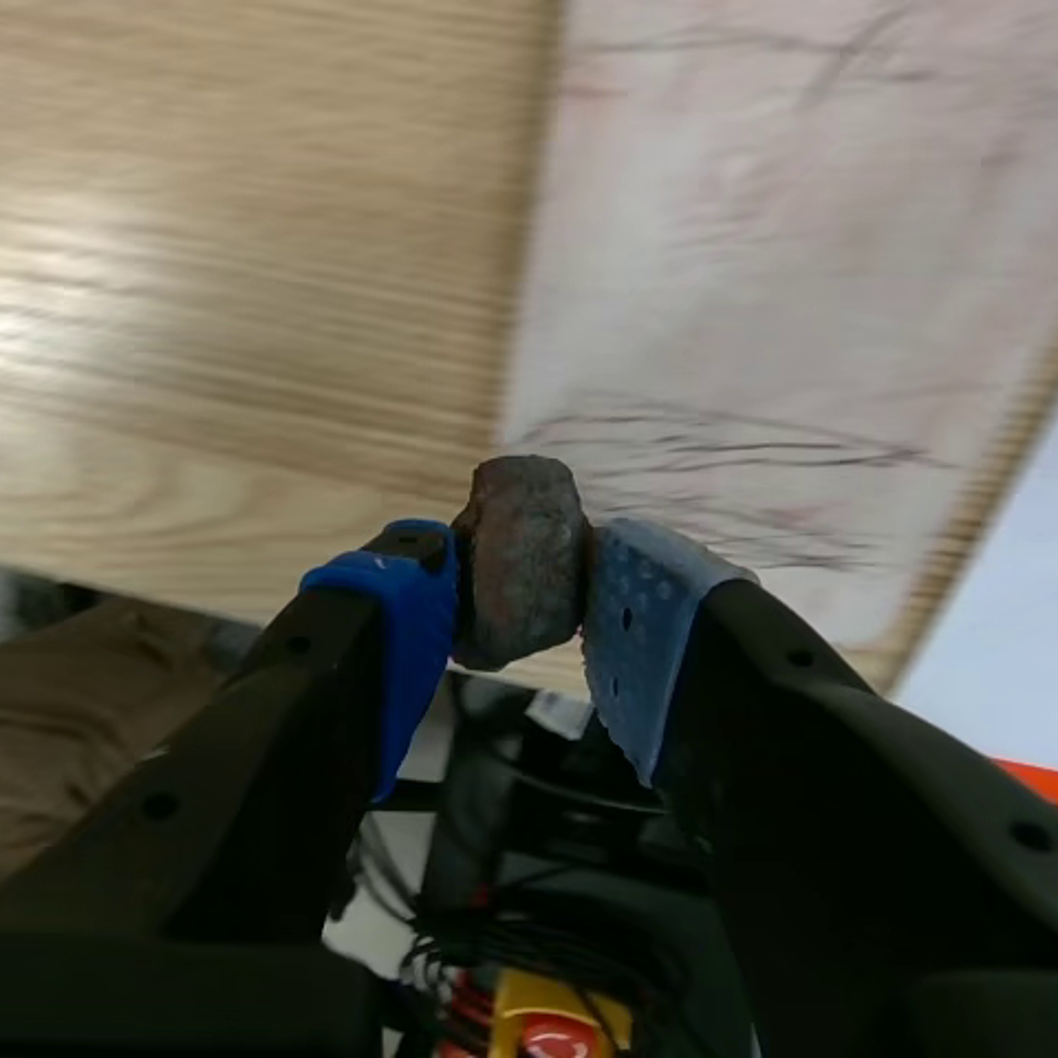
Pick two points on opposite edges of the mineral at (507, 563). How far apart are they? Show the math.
True size ≈ 2.1 cm
Opposite edges: (463, 563), (587, 563)
Apparent size = 587 - 463 = 124 px
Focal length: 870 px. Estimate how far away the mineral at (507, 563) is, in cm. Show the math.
Distance from the camera = focal length · true size / apparent size = 870 · 2.1 / 124 = 14.7 cm
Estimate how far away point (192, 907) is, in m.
0.070
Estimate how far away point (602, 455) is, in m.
0.125
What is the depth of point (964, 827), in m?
0.075
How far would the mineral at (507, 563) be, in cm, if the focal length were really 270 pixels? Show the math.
Distance from the camera = focal length · true size / apparent size = 270 · 2.1 / 124 = 4.6 cm
